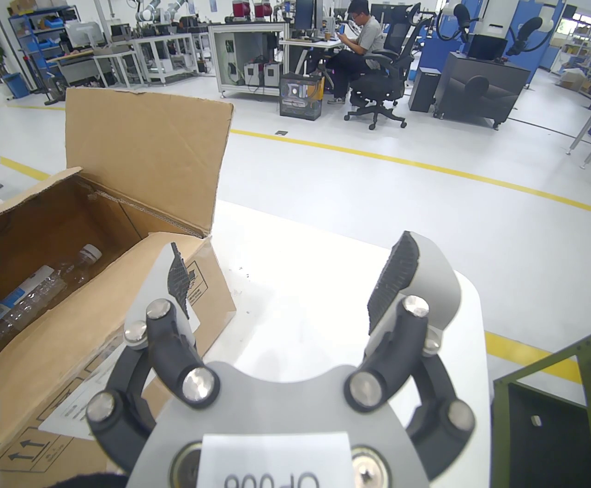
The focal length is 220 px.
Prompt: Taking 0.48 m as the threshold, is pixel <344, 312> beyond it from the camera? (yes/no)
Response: No

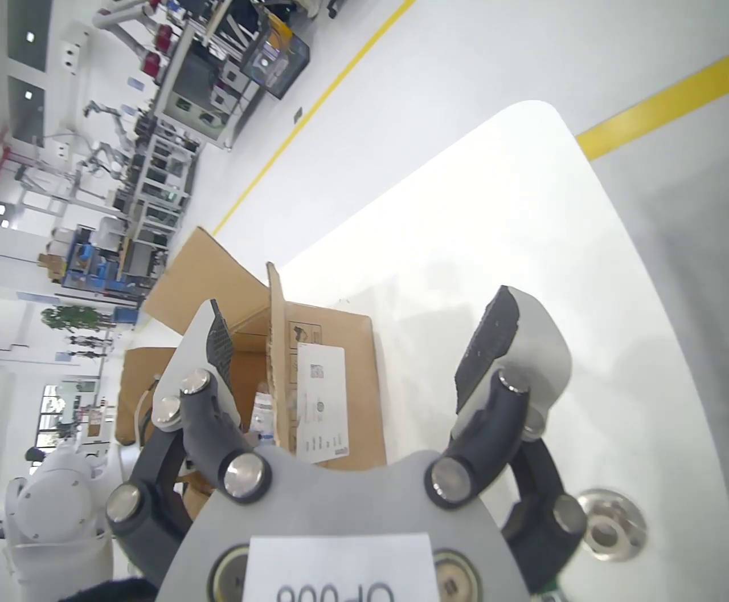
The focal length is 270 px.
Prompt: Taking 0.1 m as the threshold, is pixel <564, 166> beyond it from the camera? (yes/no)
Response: Yes

